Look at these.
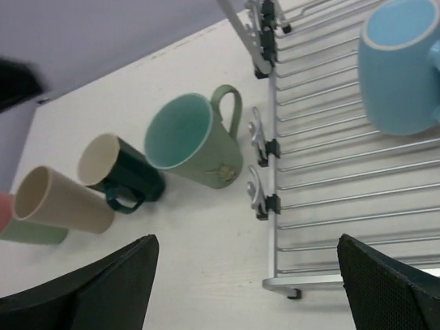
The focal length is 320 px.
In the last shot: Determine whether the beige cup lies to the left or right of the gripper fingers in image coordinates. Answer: left
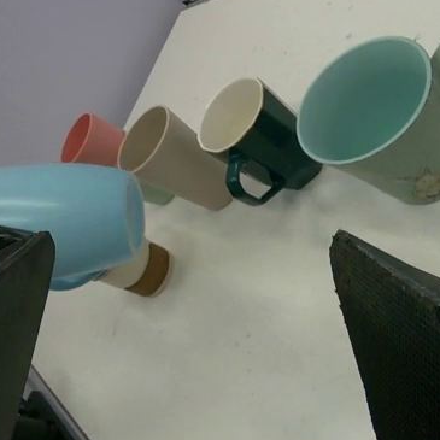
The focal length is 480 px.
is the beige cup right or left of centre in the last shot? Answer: left
